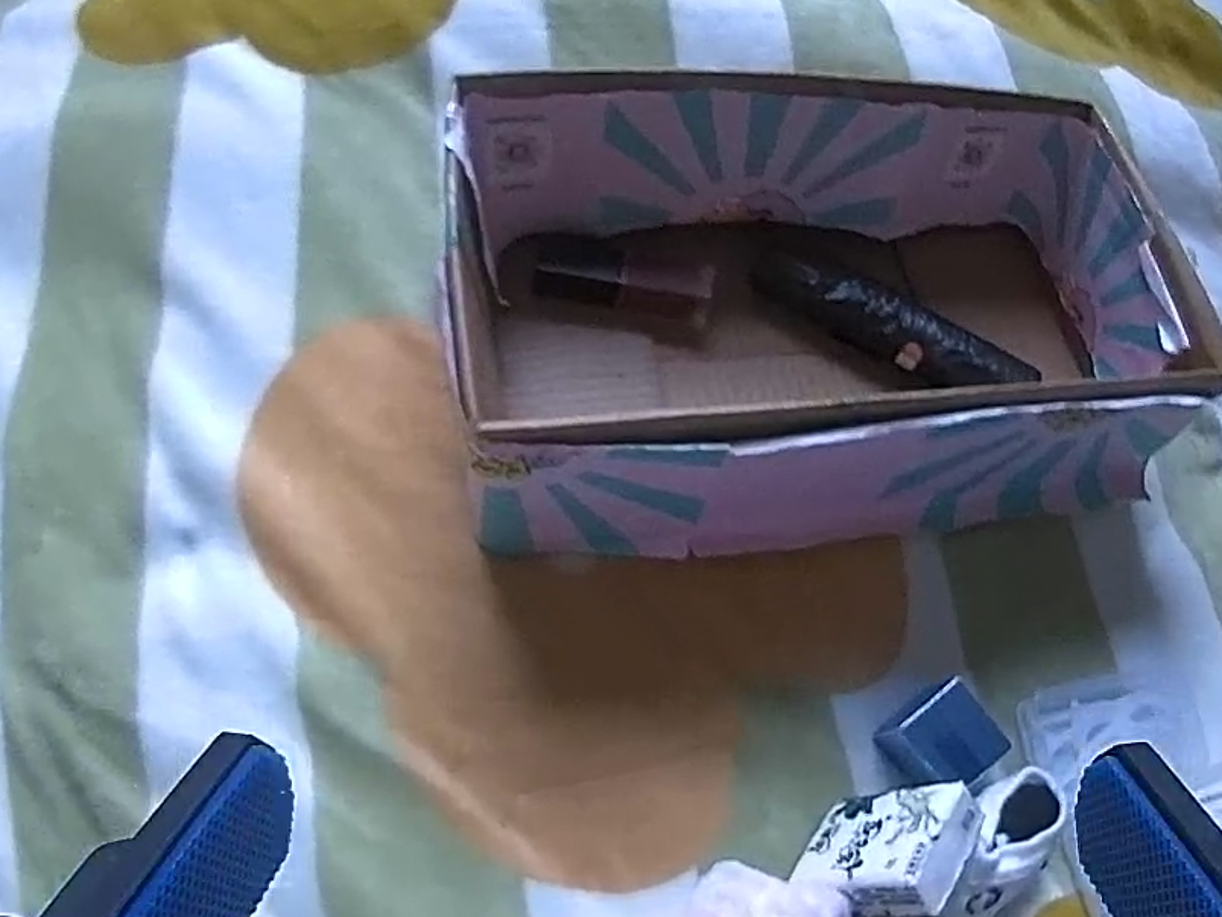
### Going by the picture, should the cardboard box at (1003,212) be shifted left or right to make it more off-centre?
right

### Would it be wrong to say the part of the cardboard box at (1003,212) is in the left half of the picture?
yes

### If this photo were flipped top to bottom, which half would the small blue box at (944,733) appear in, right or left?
right

